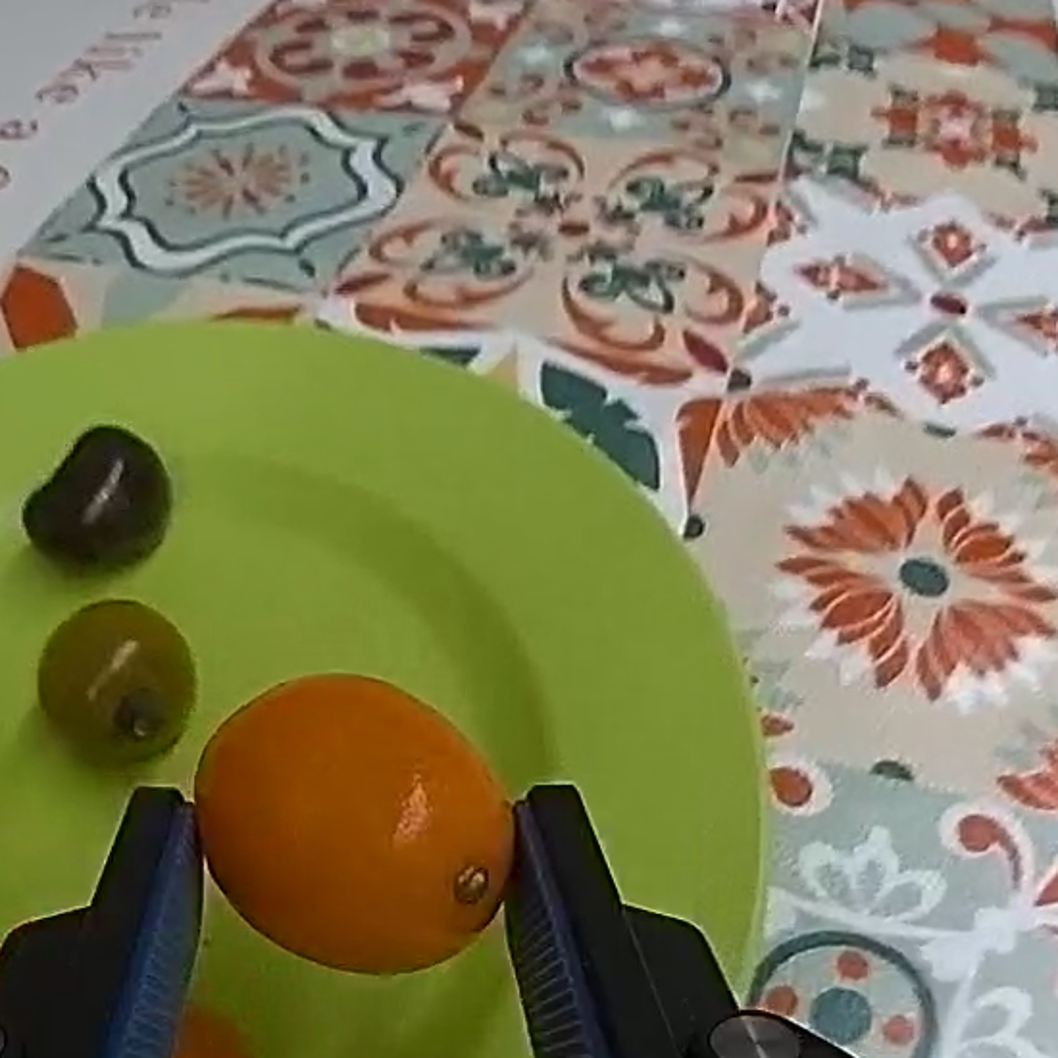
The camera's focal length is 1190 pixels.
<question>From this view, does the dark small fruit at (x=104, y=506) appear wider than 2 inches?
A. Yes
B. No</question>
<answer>B</answer>
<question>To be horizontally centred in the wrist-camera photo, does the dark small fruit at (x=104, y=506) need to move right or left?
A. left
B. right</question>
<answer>B</answer>
